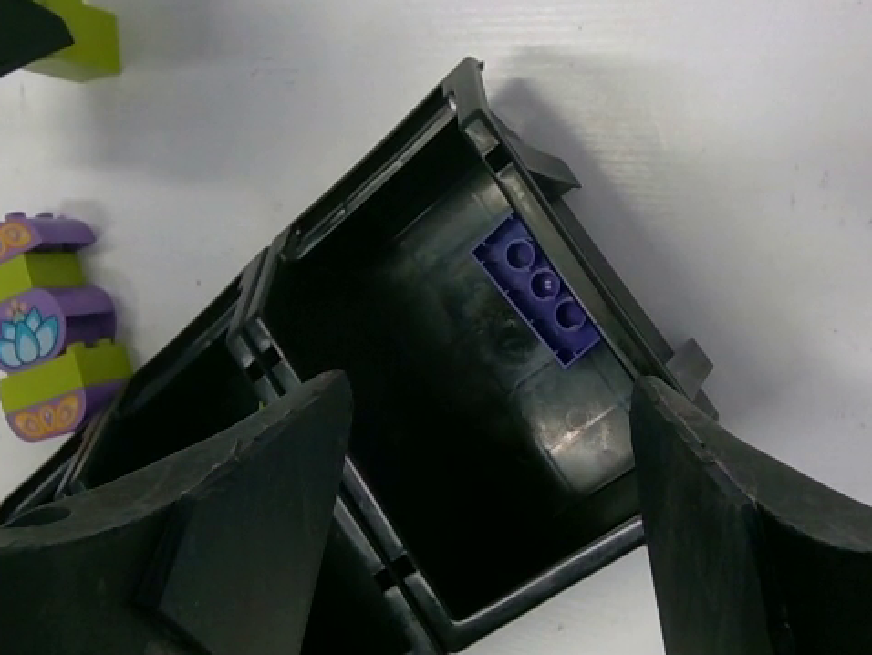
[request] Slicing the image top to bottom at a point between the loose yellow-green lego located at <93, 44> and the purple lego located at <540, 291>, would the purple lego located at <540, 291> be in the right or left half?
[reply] Right.
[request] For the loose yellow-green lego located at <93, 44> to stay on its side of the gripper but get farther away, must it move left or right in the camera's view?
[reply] Left.
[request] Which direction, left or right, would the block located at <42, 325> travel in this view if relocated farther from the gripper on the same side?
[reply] Left.
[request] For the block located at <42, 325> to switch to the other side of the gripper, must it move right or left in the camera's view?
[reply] Right.
